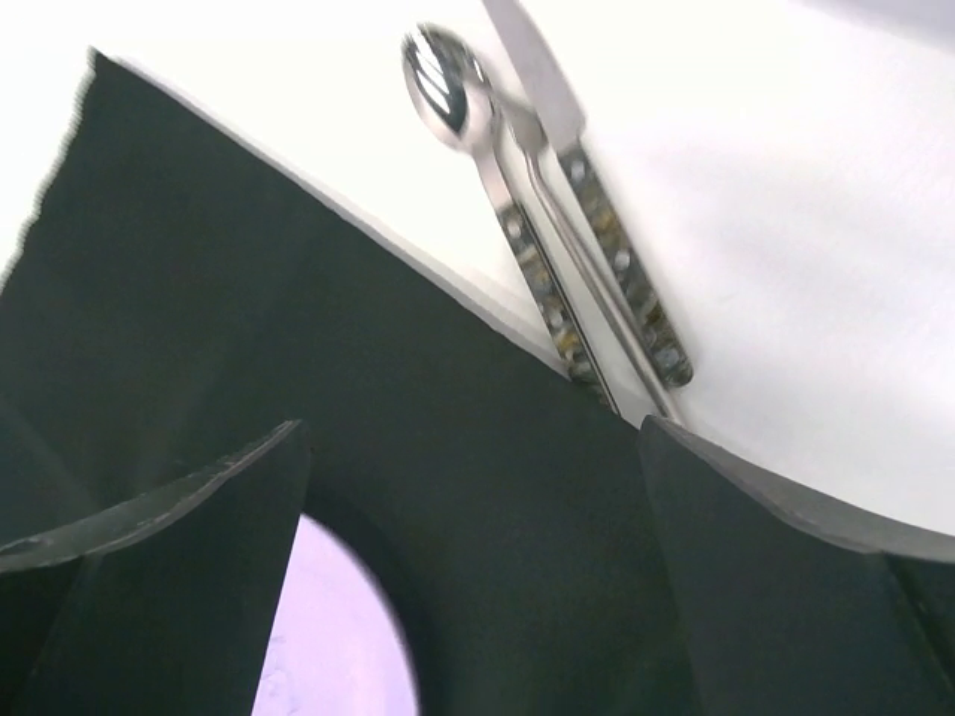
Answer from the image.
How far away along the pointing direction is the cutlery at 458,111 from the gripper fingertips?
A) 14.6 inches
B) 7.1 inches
B)

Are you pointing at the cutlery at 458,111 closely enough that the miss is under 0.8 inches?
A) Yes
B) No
A)

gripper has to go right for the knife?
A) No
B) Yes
B)

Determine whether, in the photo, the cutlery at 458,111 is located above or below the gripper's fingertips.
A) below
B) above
B)

